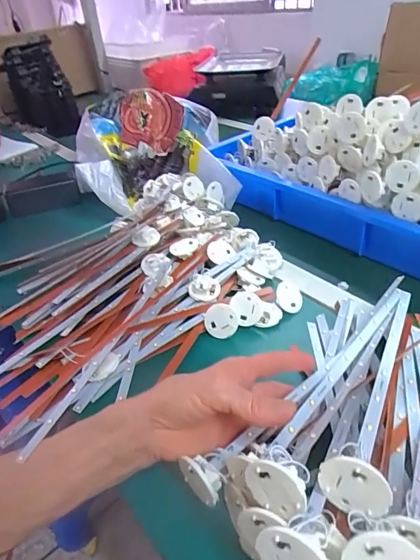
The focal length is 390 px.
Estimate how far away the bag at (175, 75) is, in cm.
142.5
